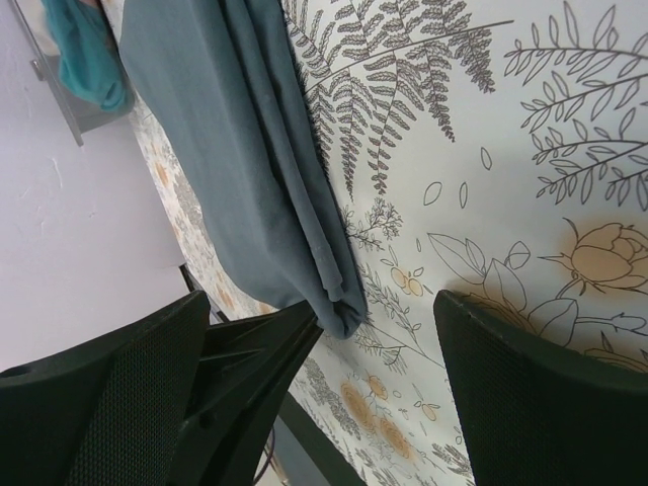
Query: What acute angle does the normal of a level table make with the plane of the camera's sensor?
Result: 25°
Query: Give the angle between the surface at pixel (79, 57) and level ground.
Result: 74°
